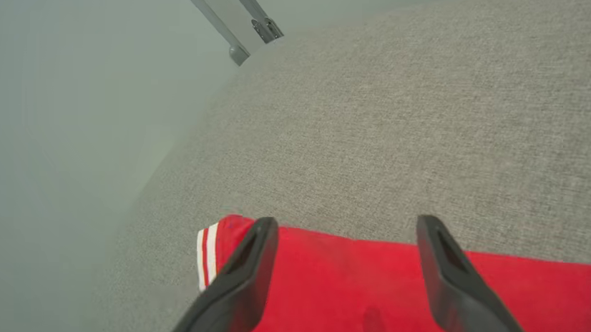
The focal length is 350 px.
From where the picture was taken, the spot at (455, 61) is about 26 cm away.
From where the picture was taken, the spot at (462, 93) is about 23 cm away.
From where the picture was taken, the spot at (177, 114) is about 97 cm away.
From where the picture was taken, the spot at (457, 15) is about 30 cm away.
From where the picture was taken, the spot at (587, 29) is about 21 cm away.
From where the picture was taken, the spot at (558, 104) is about 18 cm away.
